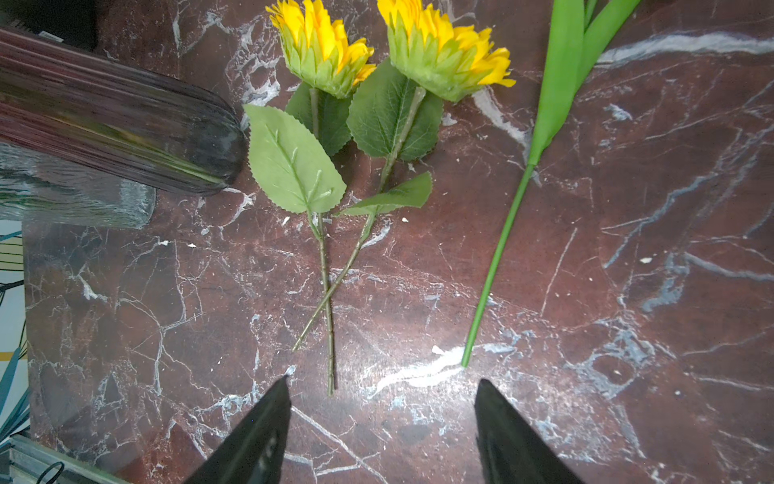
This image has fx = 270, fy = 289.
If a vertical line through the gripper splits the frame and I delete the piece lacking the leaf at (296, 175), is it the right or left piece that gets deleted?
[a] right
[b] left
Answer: a
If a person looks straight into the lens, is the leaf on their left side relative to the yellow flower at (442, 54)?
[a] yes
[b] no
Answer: b
